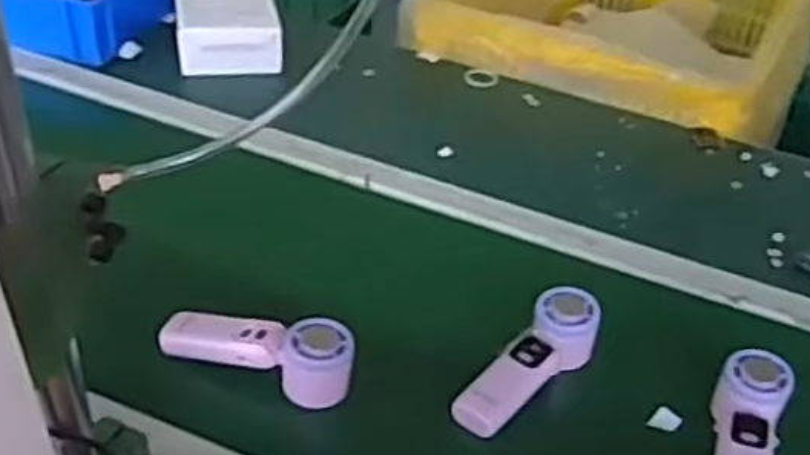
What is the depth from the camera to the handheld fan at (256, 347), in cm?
79.9
